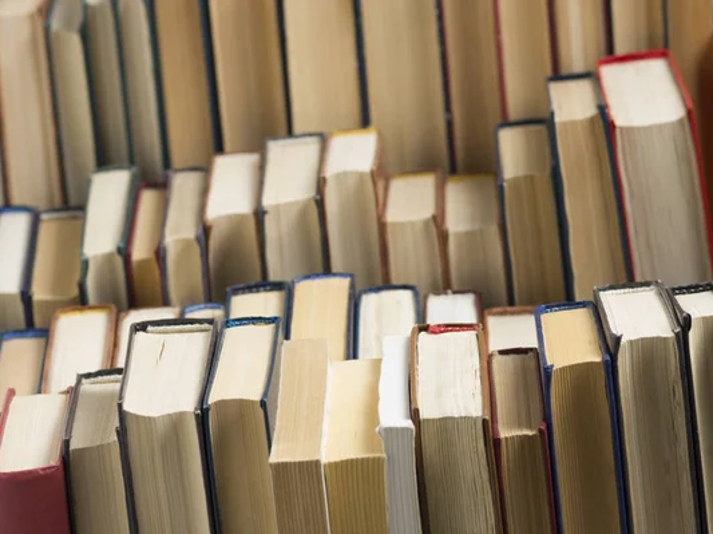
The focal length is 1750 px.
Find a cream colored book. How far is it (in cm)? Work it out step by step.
Location: (530, 213)
Opposite edges: (521, 123), (539, 304)
Apparent size = sqrt((539 - 521)^2 + (304 - 123)^2) = 182 px
Actual size: about 11.8 cm
Depth = focal length * actual size / apparent size = 1750 * 11.8 / 182 = 113.5 cm
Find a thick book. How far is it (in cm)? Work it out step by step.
Location: (657, 167)
Opposite edges: (638, 52), (681, 283)
Apparent size = sqrt((681 - 638)^2 + (283 - 52)^2) = 235 px
Actual size: about 14.7 cm
Depth = focal length * actual size / apparent size = 1750 * 14.7 / 235 = 109.5 cm
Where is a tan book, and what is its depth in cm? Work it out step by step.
Location: (587, 188)
Opposite edges: (571, 75), (593, 295)
Apparent size = sqrt((593 - 571)^2 + (295 - 75)^2) = 221 px
Actual size: about 14.0 cm
Depth = focal length * actual size / apparent size = 1750 * 14.0 / 221 = 110.9 cm
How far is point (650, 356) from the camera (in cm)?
93.4
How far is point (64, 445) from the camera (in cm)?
96.0
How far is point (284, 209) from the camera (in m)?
1.14
